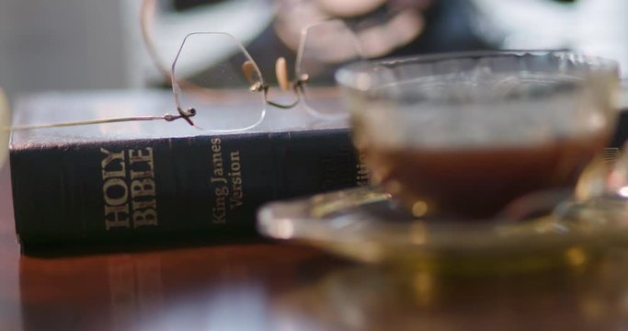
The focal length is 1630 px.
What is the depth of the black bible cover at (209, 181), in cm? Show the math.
Endpoints: (11, 176), (354, 147)
Actual size ≈ 13.6 cm
Size in the image = √((354 - 11)² + (176 - 147)²) = 344 px
Distance = focal length · actual size / size in the image = 1630 · 13.6 / 344 = 64.4 cm
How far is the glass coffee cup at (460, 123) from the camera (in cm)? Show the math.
Endpoints: (352, 138), (615, 125)
Actual size ≈ 9.3 cm
Size in the image = √((615 - 352)² + (138 - 125)²) = 263 px
Distance = focal length · actual size / size in the image = 1630 · 9.3 / 263 = 57.6 cm
